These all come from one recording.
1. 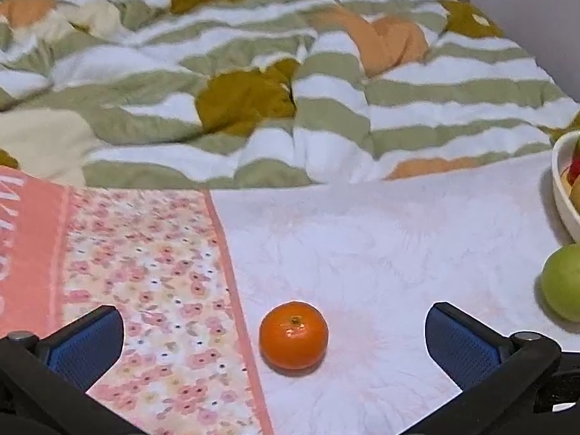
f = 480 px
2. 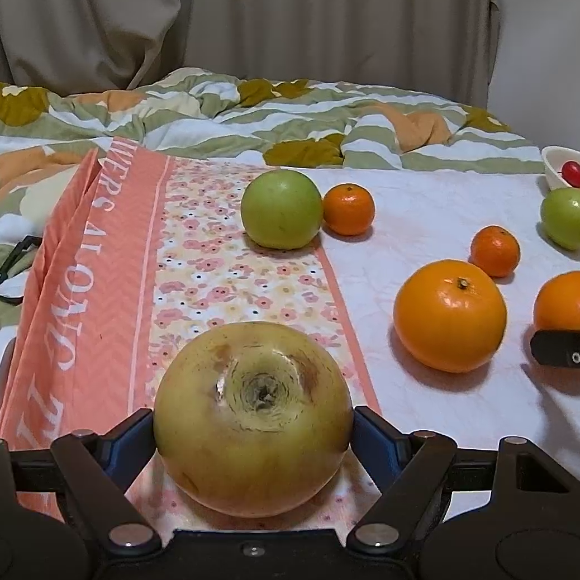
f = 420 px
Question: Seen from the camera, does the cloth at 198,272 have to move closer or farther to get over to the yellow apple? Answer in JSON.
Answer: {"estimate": "closer"}

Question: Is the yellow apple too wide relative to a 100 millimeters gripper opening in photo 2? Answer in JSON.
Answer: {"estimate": false}

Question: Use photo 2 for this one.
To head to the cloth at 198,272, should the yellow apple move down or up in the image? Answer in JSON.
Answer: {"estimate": "up"}

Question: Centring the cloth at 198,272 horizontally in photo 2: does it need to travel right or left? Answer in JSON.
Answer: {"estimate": "right"}

